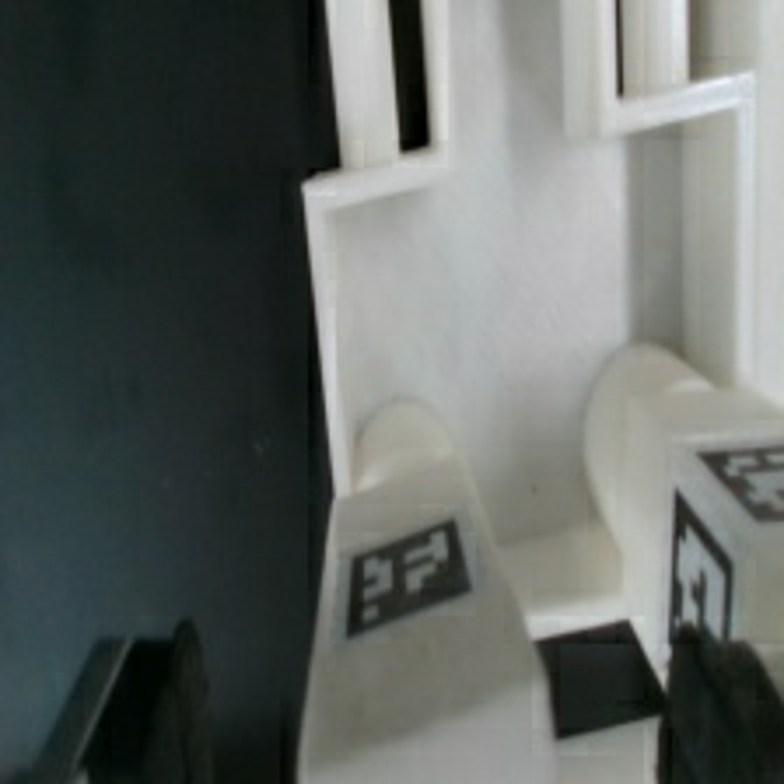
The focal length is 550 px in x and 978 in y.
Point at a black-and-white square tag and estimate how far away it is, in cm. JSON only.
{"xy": [421, 568], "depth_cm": 9.0}
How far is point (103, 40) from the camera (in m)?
0.145
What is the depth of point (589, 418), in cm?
15.8
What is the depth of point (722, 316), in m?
0.143
